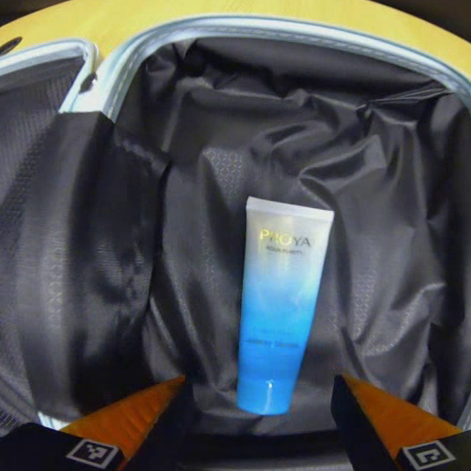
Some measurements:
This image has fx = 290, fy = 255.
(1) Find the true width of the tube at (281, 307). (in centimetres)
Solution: 3.9 cm
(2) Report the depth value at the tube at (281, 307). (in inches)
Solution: 5.7 in
